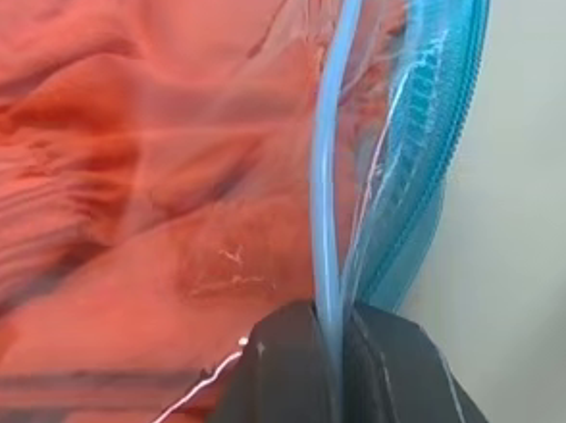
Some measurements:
Give the depth of pixel (206,258) relative to the camera. No need to be exact. Reply in plain English. The z-distance from the camera to pixel (206,258) is 131 mm.
the depth at pixel (249,352)? No need to be exact. Reply in plain English. The depth of pixel (249,352) is 78 mm.
Estimate the distance that separates pixel (206,258) and pixel (12,106). No need to be exact. Reply in plain English. The segment joining pixel (206,258) and pixel (12,106) has a length of 59 mm.
depth of pixel (551,283)
No need to be exact. Reply in plain English. In this image, the depth of pixel (551,283) is roughly 201 mm.
Give me the depth of pixel (6,362). No need to be exact. Reply in plain English. The depth of pixel (6,362) is 124 mm.
